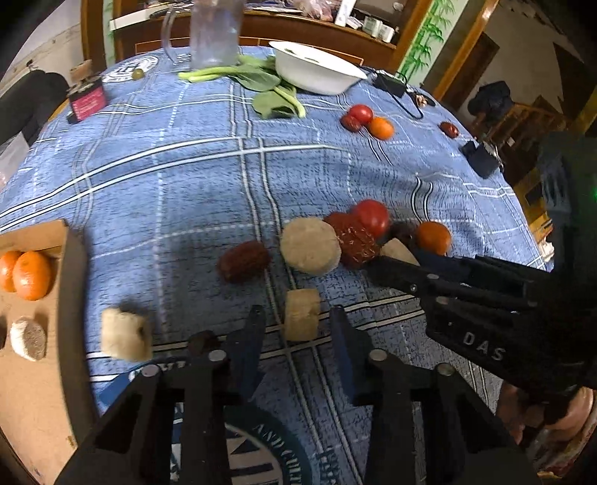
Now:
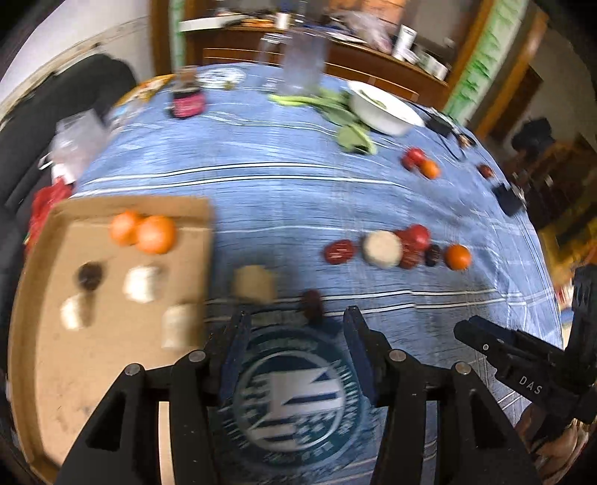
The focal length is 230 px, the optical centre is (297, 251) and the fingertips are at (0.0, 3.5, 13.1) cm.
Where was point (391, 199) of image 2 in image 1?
[325, 168]
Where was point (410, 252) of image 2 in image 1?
[360, 244]
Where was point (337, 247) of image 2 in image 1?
[238, 254]
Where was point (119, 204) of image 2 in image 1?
[5, 243]
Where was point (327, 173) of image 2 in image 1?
[227, 147]
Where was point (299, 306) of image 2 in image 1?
[190, 354]
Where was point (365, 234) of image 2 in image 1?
[283, 226]
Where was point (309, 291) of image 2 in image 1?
[201, 331]
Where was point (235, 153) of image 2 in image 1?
[117, 149]
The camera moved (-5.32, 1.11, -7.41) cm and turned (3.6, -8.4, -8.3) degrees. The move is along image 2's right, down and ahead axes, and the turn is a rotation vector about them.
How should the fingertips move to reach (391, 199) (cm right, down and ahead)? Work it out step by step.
Same point in image 1: (325, 168)
Lens distortion: too large to triangulate
Depth by eye ≈ 25.4 cm
Right of the camera ≈ 11.2 cm
Down from the camera ≈ -6.3 cm
Offset = (right, down, depth) − fingertips = (11.2, -6.3, 25.4) − (0.0, 3.5, 13.1) = (11.2, -9.8, 12.3) cm
If I closed now, would that point be between the fingertips? no
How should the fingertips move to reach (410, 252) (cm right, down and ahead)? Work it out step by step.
Same point in image 1: (360, 244)
Lens distortion: small
Corrected for the turn = (360, 244) rotated by (-3.6, 8.4, 8.3) degrees = (397, 271)
Disparity in y = 271 − 252 = 19 px
Pixels from centre = 271 − 251 = 20 px
Depth = (focal length × move down − pixels from centre × move ahead) / disparity = (230 × 1.11 − 20 × (-7.41)) / 19 = (255.3 − (-148.2)) / 19 = 403.5 / 19 = 21.2 cm
Right of the camera ≈ 11.4 cm
Down from the camera ≈ 0.1 cm
Offset = (right, down, depth) − fingertips = (11.4, 0.1, 21.2) − (0.0, 3.5, 13.1) = (11.4, -3.4, 8.1) cm
If I closed now, would that point be between the fingertips? no
